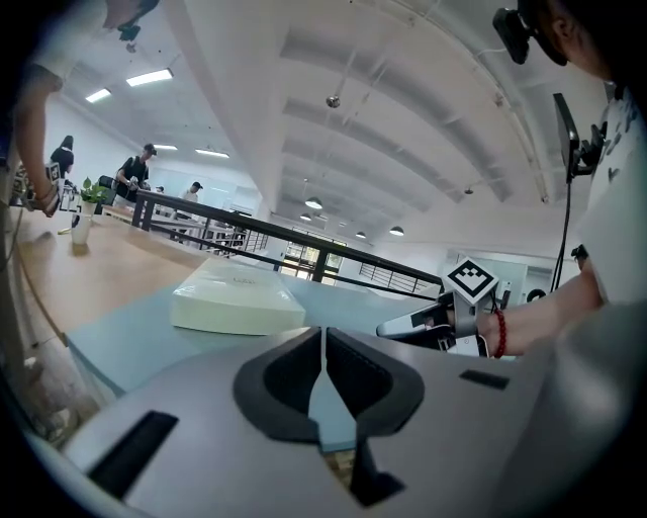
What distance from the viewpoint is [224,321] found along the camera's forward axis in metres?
0.222

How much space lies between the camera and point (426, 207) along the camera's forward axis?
4669 mm

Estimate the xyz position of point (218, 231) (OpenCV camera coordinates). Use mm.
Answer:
(-1937, -488, 2496)

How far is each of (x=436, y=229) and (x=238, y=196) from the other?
7240mm

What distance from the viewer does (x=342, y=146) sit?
330.4 centimetres

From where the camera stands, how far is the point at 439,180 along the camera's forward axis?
3.335 m

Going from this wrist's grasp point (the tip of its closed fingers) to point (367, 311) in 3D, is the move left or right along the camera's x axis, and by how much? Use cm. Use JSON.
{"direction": "right", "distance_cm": 16.8}

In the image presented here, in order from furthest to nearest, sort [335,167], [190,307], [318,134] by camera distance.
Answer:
1. [335,167]
2. [318,134]
3. [190,307]

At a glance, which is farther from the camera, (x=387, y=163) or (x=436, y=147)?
(x=387, y=163)

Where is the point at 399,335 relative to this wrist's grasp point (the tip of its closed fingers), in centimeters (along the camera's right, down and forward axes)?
(10.0, 5.8, 8.1)

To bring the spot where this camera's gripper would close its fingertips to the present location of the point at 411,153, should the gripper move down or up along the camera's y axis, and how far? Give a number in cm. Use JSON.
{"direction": "up", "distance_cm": 249.1}

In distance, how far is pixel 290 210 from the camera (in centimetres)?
673.1

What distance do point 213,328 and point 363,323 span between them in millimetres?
391

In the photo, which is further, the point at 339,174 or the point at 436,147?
the point at 339,174

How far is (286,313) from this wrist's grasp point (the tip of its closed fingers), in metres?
0.177

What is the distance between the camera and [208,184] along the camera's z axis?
13.941 feet

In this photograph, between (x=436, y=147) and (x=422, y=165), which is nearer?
(x=436, y=147)

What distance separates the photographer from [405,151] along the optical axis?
2887 millimetres

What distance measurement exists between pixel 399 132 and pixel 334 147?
5.345 ft

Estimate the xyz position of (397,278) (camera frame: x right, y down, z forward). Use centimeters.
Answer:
(319.2, 91.5, 617.1)

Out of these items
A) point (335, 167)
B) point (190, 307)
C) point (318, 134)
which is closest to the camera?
point (190, 307)

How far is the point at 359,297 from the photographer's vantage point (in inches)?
30.97

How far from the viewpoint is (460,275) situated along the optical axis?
17.4 centimetres

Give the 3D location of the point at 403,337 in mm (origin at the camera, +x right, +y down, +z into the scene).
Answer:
(113, 113, 187)

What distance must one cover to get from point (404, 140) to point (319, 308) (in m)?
3.878

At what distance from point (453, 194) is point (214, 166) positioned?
25.108ft

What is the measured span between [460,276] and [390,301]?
0.775m
